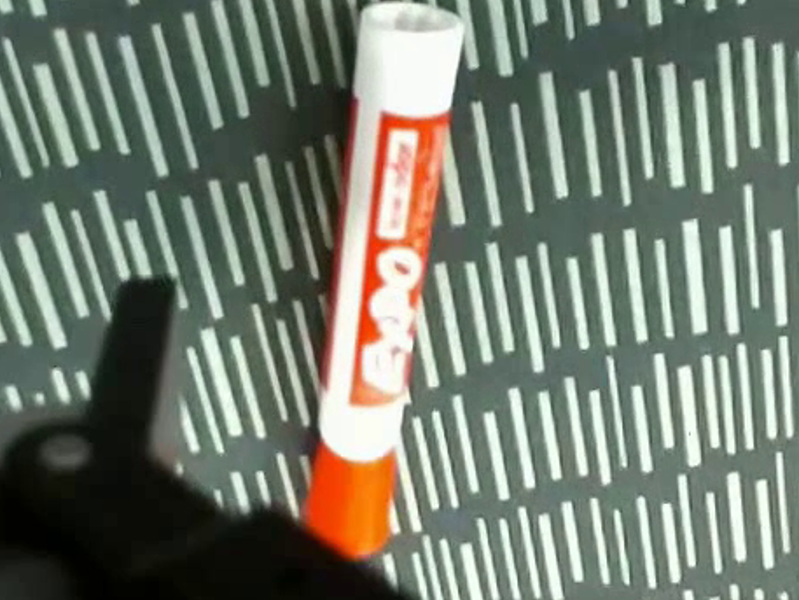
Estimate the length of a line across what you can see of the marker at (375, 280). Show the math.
Real size ≈ 1.6 cm
Opposite edges: (335, 275), (421, 286)
Size in pixels = √((421 - 335)² + (286 - 275)²) = 87 px
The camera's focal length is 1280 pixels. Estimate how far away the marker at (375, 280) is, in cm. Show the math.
Distance from the camera = focal length × real size / size in pixels = 1280 × 1.6 / 87 = 23.5 cm
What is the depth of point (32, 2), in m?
0.231
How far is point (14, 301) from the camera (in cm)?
25.7
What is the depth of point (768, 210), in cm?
26.3
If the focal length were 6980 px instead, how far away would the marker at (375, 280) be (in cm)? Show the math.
Distance from the camera = focal length × real size / size in pixels = 6980 × 1.6 / 87 = 128.4 cm
